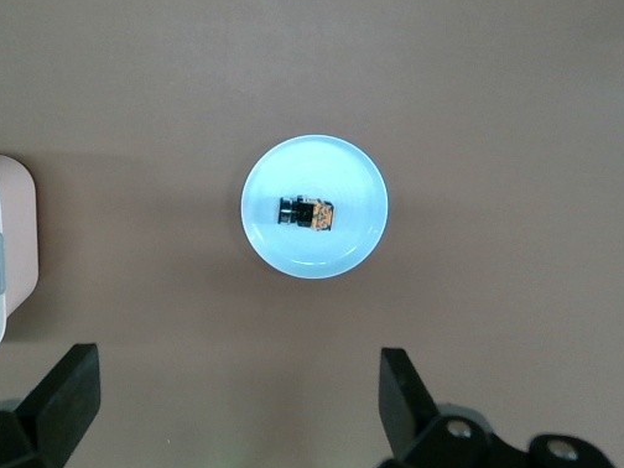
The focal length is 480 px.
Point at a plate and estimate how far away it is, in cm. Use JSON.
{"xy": [315, 167], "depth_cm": 61.2}
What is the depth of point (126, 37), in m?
0.585
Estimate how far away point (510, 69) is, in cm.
59.5
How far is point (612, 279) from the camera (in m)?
0.638
